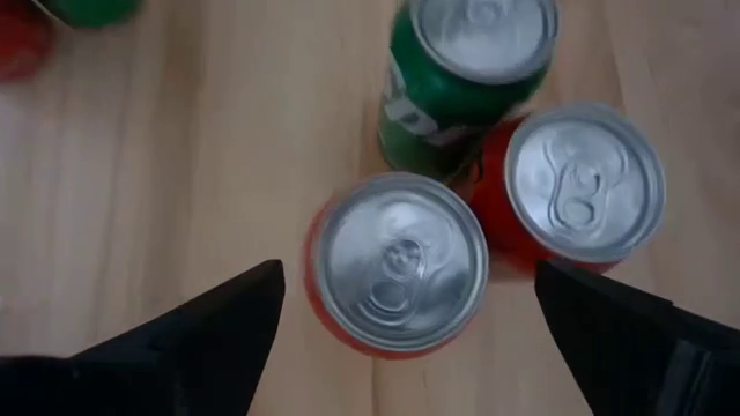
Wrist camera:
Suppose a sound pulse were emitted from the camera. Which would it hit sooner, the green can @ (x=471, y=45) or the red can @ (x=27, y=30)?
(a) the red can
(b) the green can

b

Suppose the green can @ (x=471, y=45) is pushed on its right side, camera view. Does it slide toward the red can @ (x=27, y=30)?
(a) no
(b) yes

b

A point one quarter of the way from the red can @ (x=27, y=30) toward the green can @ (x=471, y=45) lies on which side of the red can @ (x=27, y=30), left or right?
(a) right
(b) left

a

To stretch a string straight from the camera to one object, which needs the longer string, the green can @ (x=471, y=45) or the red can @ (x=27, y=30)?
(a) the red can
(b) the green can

a

